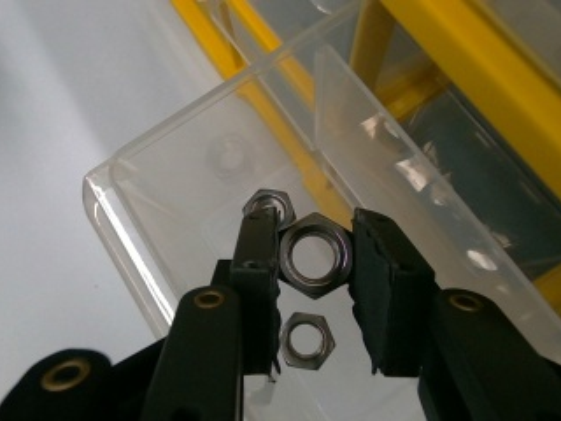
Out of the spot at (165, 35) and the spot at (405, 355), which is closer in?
The spot at (405, 355)
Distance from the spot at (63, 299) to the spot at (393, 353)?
About 28.6 cm
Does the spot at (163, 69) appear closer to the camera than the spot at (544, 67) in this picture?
No
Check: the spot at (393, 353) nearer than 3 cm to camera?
No
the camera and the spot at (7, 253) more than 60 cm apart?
No
